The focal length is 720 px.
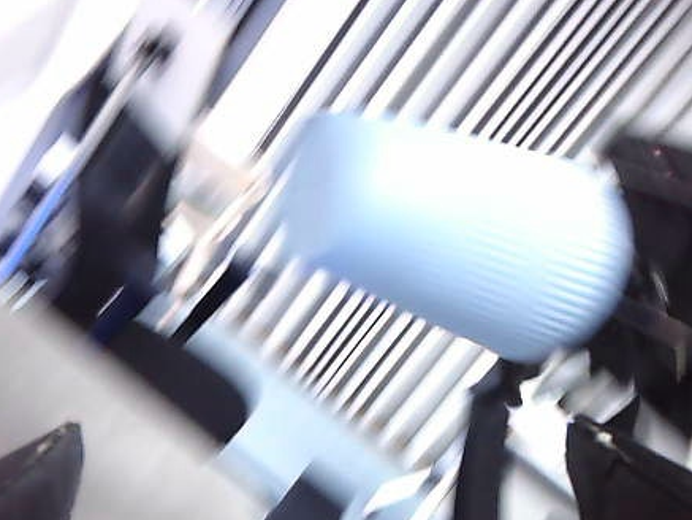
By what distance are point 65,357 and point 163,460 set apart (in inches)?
7.81

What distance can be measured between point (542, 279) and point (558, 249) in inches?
0.48

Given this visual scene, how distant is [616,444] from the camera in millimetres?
116

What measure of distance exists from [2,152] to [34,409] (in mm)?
687

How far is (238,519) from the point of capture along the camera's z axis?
35.76 inches

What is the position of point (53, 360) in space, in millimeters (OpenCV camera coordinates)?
(-383, 132, 927)

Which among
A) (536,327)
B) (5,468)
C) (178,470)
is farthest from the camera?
(178,470)

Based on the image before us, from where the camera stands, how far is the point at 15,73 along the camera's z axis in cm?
120.6

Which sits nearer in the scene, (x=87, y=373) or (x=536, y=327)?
(x=536, y=327)

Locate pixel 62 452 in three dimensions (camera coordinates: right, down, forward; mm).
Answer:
(-47, 32, 118)

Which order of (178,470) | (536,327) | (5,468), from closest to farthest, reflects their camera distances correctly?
(5,468)
(536,327)
(178,470)

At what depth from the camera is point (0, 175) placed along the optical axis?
1.37 m

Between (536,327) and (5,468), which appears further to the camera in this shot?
(536,327)

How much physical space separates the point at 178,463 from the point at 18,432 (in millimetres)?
222

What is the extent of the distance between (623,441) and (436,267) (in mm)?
142

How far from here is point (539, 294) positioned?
0.26 meters

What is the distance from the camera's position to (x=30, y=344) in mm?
924

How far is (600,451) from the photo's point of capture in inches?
4.63

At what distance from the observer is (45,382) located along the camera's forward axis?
0.87m

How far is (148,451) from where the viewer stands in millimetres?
899

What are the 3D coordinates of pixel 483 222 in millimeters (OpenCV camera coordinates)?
(48, -13, 255)

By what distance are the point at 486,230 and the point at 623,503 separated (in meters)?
0.15
